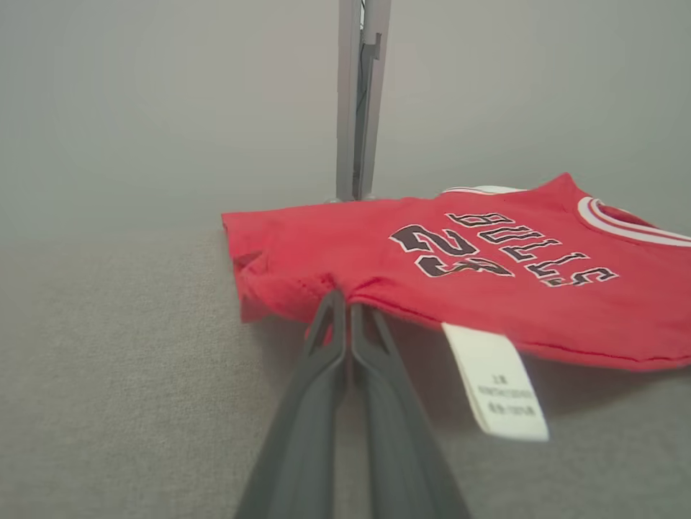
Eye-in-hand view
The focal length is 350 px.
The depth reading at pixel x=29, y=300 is 26 centimeters.
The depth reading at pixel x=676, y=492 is 16 centimeters.
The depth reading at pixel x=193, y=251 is 32 centimeters.
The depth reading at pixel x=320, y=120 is 58 centimeters.
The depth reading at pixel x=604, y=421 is 18 centimeters.
